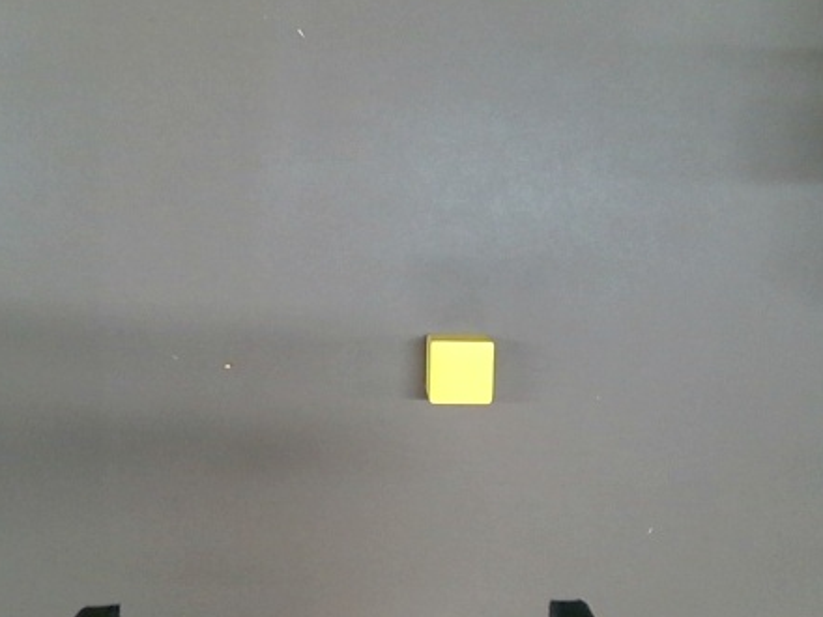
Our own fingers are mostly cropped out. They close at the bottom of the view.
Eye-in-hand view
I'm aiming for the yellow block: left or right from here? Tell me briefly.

Right, I think.

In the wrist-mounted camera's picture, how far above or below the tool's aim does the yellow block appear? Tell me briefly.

About 0.8 centimetres up.

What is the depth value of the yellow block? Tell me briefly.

56.2 centimetres from the camera.

